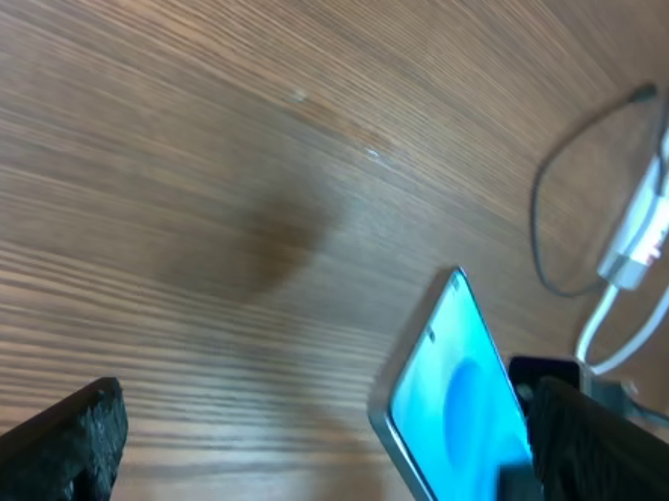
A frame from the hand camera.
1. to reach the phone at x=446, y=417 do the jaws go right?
yes
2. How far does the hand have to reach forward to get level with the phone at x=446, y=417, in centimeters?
It's 4.8 cm.
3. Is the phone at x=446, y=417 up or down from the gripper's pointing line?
Go down.
